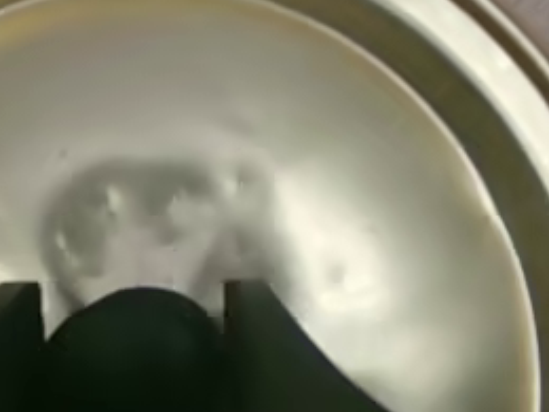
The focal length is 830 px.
1. what depth is the black knob at (131,385) at
Use centimetres. Digits only.
11.1
2. what depth is the spot at (275,216) at
Use centimetres. Digits only.
13.9
3. what depth is the spot at (482,387) at
Use centimetres. Digits only.
14.3
4. what depth is the spot at (497,244) at
Use centimetres. Digits only.
14.5
